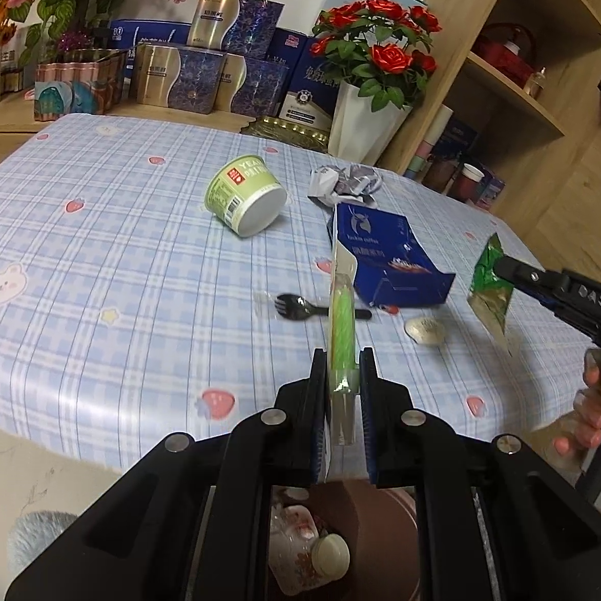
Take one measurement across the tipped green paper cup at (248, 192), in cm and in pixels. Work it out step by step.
Real size ≈ 7.6 cm
Endpoints: (222, 223), (269, 169)
Size in the image = √((269 - 222)² + (223 - 169)²) = 72 px
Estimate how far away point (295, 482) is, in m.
0.060
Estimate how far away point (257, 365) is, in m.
0.243
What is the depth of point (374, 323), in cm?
33.1
